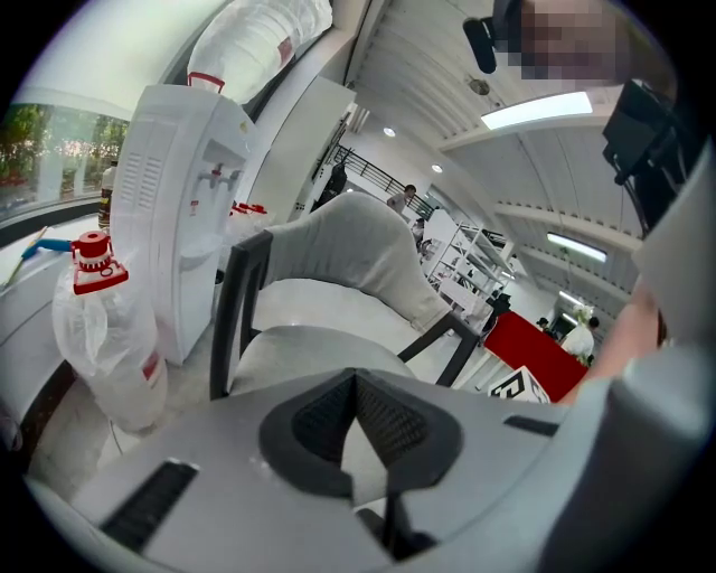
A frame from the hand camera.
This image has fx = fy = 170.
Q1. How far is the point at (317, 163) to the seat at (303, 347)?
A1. approx. 175.4 cm

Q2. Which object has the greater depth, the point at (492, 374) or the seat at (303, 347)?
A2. the point at (492, 374)

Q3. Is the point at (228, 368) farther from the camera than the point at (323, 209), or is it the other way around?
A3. the point at (323, 209)

